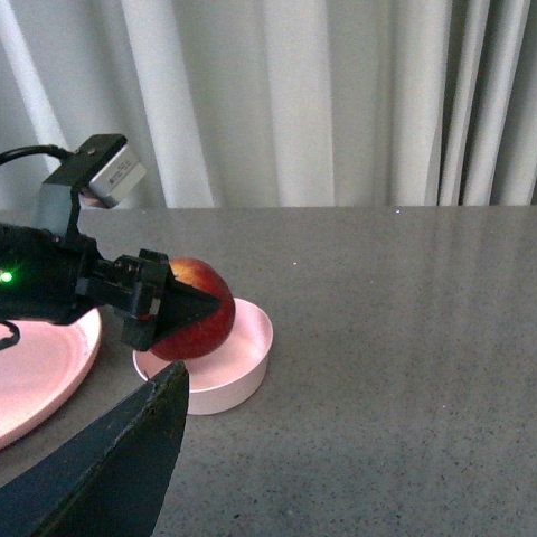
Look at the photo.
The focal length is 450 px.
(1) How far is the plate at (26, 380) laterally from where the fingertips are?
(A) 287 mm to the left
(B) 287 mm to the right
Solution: A
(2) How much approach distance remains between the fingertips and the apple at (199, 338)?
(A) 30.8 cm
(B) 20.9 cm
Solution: B
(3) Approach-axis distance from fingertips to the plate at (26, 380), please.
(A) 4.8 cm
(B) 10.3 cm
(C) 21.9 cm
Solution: C
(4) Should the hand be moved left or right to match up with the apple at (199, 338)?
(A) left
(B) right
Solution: A
